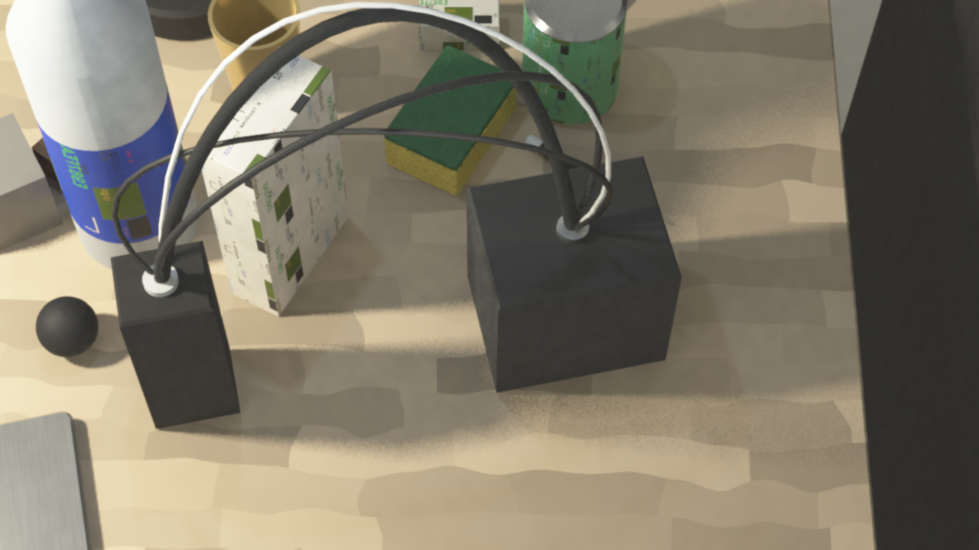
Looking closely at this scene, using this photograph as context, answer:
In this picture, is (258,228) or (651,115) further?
(651,115)

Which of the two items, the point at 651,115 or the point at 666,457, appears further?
the point at 651,115

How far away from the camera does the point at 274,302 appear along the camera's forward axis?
125.5 centimetres

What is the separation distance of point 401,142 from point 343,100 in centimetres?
9.0

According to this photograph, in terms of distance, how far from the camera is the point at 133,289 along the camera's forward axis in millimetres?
1113

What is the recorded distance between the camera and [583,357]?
1.22m

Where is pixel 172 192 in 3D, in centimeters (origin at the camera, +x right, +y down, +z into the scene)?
(-21.9, -5.7, 123.8)

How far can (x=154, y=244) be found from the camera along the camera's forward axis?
126.5 centimetres

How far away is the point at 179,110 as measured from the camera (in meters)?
1.36

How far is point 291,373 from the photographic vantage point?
1.25m

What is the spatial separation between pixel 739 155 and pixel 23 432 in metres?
0.56

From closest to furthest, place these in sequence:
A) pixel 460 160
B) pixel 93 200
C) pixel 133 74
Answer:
pixel 133 74
pixel 93 200
pixel 460 160

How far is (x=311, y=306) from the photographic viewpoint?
1277 millimetres

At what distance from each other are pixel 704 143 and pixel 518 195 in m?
0.23

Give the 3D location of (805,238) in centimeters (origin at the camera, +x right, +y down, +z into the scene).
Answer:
(23.1, -2.7, 130.8)

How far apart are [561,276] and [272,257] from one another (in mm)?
202

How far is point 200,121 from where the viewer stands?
4.457 ft
